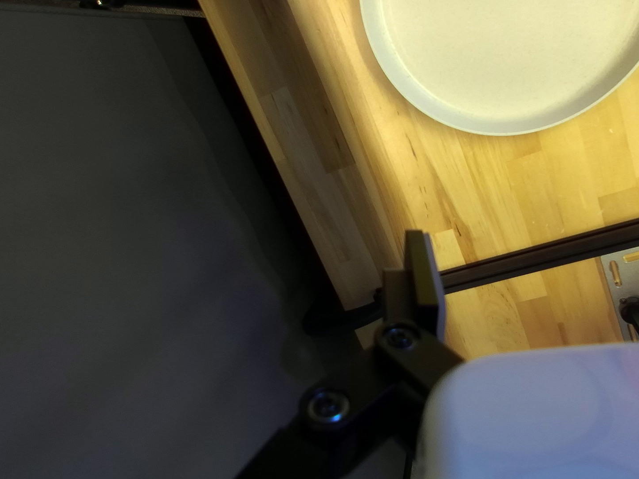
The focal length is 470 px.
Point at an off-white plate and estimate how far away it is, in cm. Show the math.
Position in the image: (502, 65)
Edge pixels: (381, 67), (635, 67)
Apparent size = 635 - 381 = 254 px
True size ≈ 21.4 cm
Depth = focal length * true size / apparent size = 470 * 21.4 / 254 = 39.6 cm
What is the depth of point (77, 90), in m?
0.427
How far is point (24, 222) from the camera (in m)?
0.348
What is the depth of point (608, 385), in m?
0.071
